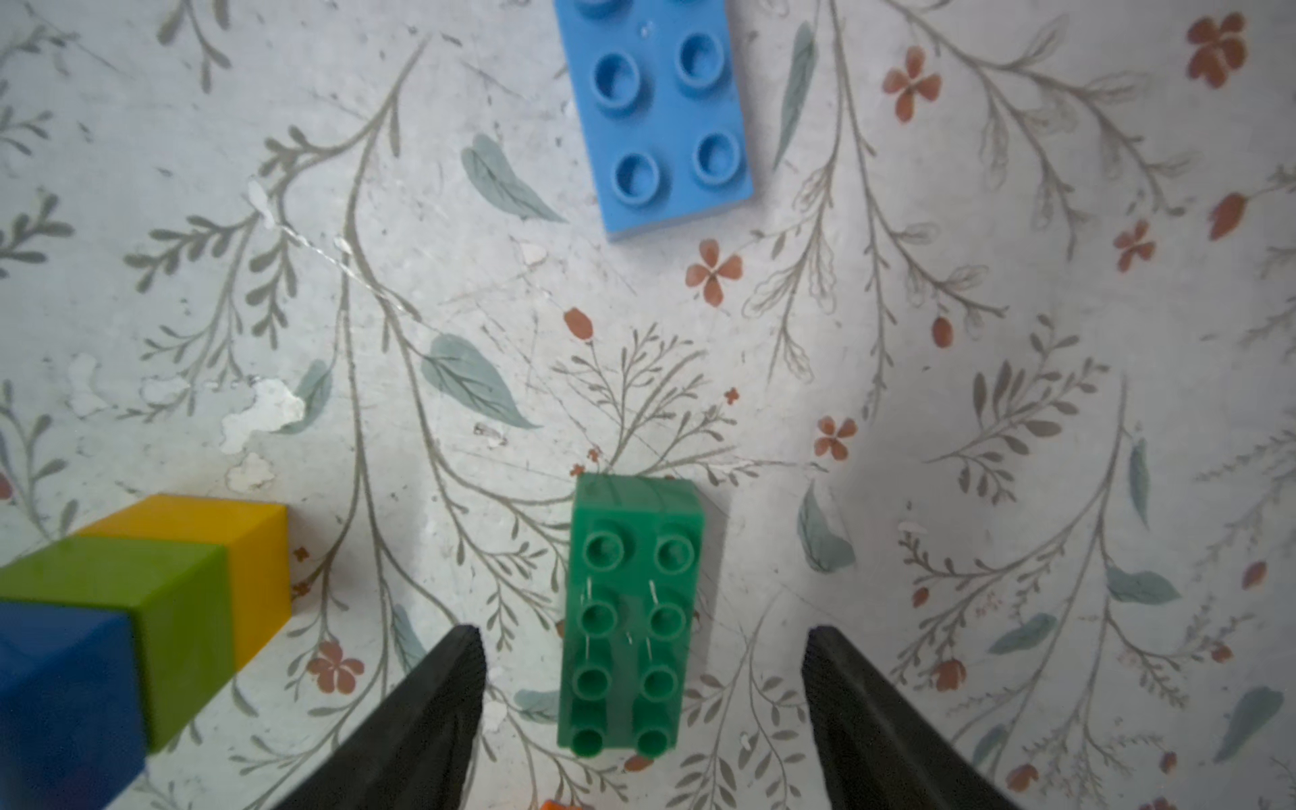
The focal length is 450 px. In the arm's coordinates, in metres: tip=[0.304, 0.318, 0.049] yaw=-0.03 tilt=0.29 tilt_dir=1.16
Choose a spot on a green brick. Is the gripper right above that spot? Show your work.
Green brick: at (636, 518)
Going straight down, the gripper lands at: (638, 606)
Gap right in the picture ≈ -0.001 m
Gap up in the picture ≈ 0.021 m
Picture right, in the arm's axes = (cos(yaw), sin(yaw)) = (cos(-0.03), sin(-0.03)) = (1.000, -0.030)
Picture up, in the arm's axes = (-sin(yaw), cos(yaw)) = (0.030, 1.000)
Move = gap right * picture right + gap up * picture up = -0.001 * (1.000, -0.030) + 0.021 * (0.030, 1.000) = (0.000, 0.021) m
Goal = tip + move = (0.304, 0.318) + (0.000, 0.021) = (0.304, 0.339) m
Distance to move = sqrt(0.000^2 + 0.021^2) = 0.021 m
Lined up (within 0.02 m)? 0.021 >= 0.02, so no
